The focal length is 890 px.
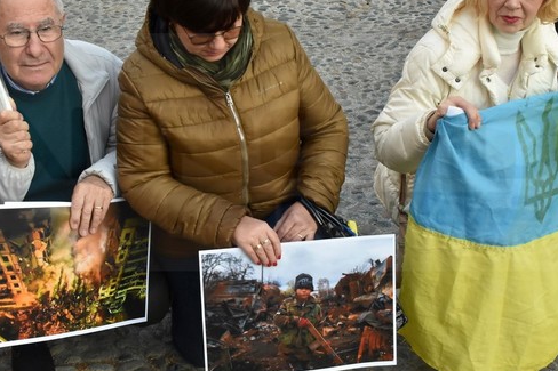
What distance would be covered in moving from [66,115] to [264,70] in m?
0.65

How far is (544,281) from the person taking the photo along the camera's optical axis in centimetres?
279

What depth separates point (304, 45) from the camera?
259 inches

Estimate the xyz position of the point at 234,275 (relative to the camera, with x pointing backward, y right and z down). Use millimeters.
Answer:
(-2609, -130, 265)

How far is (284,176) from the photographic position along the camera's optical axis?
2844 millimetres

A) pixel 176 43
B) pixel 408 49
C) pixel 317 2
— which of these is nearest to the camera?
pixel 176 43

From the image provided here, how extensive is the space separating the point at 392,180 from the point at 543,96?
79cm

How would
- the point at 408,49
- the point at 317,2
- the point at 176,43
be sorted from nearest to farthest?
the point at 176,43, the point at 408,49, the point at 317,2

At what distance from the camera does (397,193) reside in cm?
331

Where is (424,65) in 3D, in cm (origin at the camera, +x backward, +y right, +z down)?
(-291, 48, -39)

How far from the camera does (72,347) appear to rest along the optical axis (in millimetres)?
3109

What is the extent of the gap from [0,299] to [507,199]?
1.54m

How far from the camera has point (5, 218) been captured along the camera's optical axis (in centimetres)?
254

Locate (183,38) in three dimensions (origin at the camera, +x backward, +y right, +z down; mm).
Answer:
(-2509, -273, -421)

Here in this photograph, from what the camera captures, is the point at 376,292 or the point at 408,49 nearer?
the point at 376,292

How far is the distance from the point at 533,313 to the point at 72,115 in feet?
5.15

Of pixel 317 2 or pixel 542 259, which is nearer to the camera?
pixel 542 259

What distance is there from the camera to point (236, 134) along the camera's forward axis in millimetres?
2636

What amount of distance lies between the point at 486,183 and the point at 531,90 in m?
0.48

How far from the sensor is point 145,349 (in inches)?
123

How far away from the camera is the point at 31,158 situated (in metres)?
2.54

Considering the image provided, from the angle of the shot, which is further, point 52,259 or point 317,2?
point 317,2

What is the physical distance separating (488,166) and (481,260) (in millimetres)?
295
